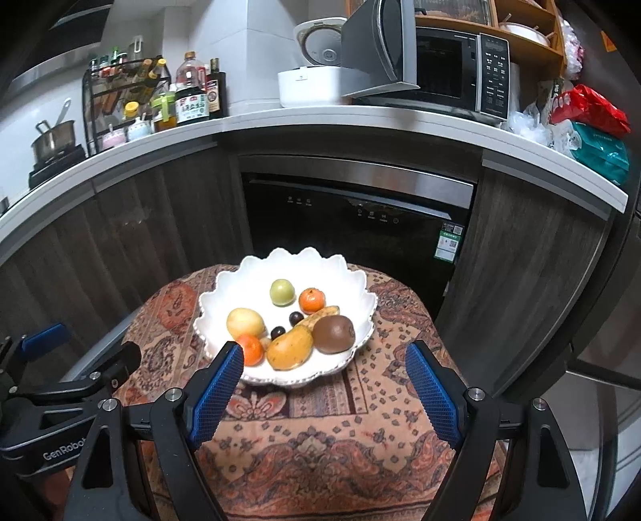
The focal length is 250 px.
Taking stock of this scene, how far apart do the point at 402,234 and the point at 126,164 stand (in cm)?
63.5

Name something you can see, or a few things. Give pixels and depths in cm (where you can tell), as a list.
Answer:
- white rice cooker [313,68]: 57.3 cm
- steel saucepan [54,138]
- microwave [449,72]
- pale bench [361,120]: 38.8 cm
- built-in dishwasher [357,217]: 54.6 cm

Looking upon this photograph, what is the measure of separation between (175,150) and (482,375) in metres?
1.061

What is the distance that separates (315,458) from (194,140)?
70.9 centimetres

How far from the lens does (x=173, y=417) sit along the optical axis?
60 mm

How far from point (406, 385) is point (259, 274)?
1.075ft

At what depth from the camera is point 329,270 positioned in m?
0.462

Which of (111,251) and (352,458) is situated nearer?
(352,458)

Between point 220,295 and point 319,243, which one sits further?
point 319,243

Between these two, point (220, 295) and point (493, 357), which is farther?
point (493, 357)

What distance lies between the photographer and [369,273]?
52.8 cm

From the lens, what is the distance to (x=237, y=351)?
108mm

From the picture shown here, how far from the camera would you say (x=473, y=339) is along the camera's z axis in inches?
21.85

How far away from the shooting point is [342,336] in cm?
33.7

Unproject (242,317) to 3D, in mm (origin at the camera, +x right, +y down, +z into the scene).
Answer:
(-124, 64, 359)

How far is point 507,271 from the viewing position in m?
0.420

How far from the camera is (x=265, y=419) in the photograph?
0.284 meters

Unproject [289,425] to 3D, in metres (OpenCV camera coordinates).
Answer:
(-0.044, 0.195, 0.279)
